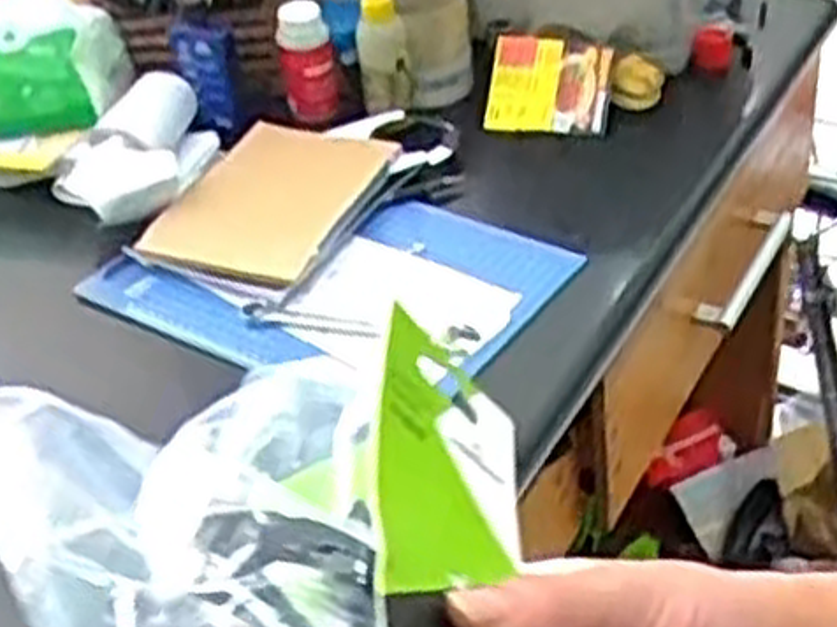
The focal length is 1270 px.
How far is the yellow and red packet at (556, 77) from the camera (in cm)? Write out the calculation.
Edge pixels: (488, 84), (610, 83)
Actual span: about 10.6 cm
Apparent span = sqrt((610 - 488)^2 + (84 - 83)^2) = 122 px
Depth = focal length * actual span / apparent span = 1270 * 10.6 / 122 = 110.3 cm
